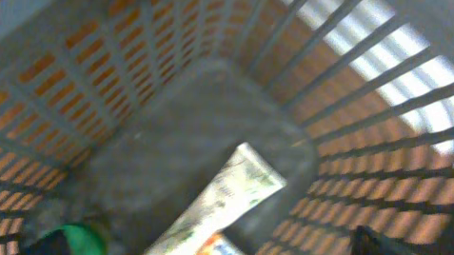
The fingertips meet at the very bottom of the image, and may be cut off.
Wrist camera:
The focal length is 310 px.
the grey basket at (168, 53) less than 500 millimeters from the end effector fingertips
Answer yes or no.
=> yes
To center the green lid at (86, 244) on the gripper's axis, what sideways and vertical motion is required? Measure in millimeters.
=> Go 120 millimeters to the left and 147 millimeters down.
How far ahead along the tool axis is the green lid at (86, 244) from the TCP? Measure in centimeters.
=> That'd be 14.5 centimeters.
